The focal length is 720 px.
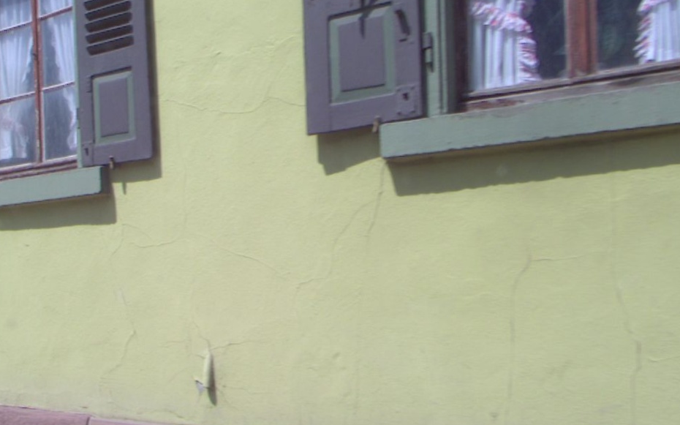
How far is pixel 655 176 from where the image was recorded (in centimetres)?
256

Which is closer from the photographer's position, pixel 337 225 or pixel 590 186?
pixel 590 186

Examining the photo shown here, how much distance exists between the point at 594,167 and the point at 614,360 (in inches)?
25.0

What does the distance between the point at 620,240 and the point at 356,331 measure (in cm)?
102

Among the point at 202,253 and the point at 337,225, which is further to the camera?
the point at 202,253

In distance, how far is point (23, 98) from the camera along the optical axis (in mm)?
4086

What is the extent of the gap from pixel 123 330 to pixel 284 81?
1.45 meters

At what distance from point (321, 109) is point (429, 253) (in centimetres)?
71

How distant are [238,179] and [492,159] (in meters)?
1.10

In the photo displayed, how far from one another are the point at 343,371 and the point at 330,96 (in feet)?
3.53

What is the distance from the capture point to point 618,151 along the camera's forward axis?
2600mm

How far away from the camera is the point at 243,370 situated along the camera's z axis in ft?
10.5

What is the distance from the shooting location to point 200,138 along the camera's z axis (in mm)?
3345

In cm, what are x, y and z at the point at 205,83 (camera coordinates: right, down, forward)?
(-63, -58, 335)

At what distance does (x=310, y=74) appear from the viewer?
310cm

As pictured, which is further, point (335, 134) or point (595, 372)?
point (335, 134)

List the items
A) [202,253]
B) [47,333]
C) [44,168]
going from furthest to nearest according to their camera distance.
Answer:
1. [44,168]
2. [47,333]
3. [202,253]

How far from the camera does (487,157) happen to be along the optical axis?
2798 millimetres

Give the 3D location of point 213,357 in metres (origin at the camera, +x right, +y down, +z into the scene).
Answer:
(-0.58, 0.65, 3.25)

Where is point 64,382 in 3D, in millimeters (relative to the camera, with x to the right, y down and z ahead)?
(-1493, 887, 3687)

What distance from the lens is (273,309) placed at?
3154 millimetres

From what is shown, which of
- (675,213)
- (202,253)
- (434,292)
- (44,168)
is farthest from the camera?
(44,168)

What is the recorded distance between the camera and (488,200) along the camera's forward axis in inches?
110
